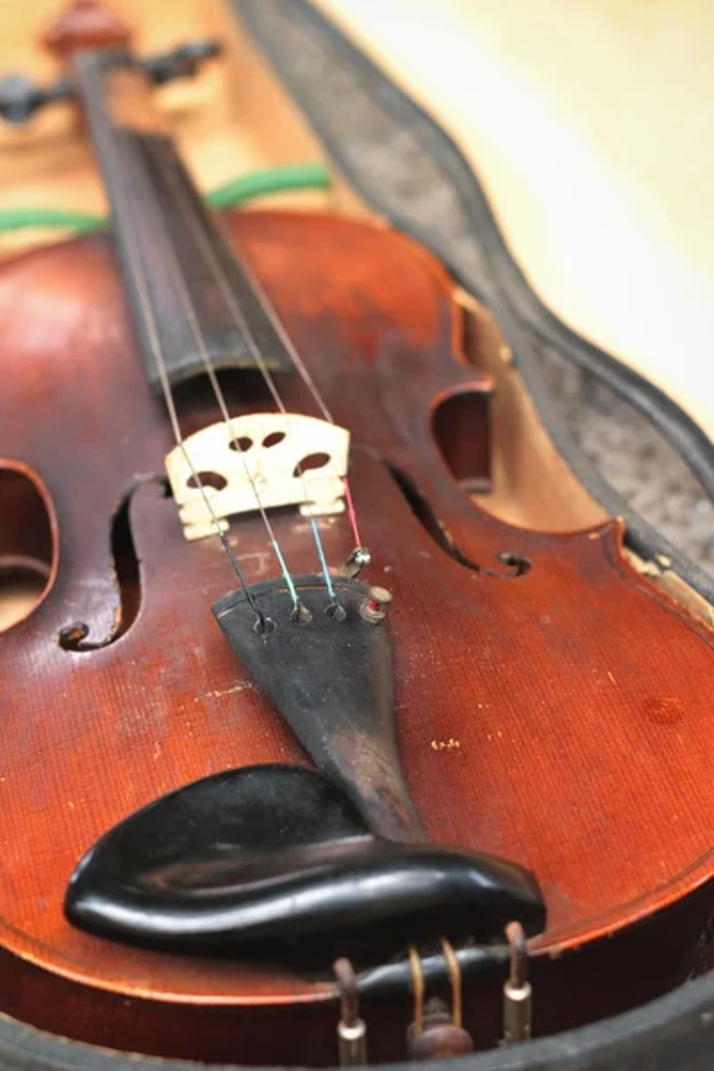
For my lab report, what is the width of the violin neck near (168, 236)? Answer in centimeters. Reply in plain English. A grasp on the violin neck near (168, 236) requires a jaw opening of about 4 centimeters.
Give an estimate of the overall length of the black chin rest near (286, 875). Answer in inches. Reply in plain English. The object referred to as the black chin rest near (286, 875) is roughly 5 inches long.
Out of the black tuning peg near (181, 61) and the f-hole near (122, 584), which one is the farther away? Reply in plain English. Ranking the black tuning peg near (181, 61) and the f-hole near (122, 584) by depth, the farther comes out as the black tuning peg.
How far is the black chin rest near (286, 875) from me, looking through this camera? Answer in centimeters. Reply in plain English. The z-distance from the camera to the black chin rest near (286, 875) is 41 centimeters.
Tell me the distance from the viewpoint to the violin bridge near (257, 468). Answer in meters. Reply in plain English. The violin bridge near (257, 468) lies at roughly 0.52 meters from the camera.
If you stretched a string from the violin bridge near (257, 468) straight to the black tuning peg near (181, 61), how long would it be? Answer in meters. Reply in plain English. The violin bridge near (257, 468) and the black tuning peg near (181, 61) are 0.47 meters apart.
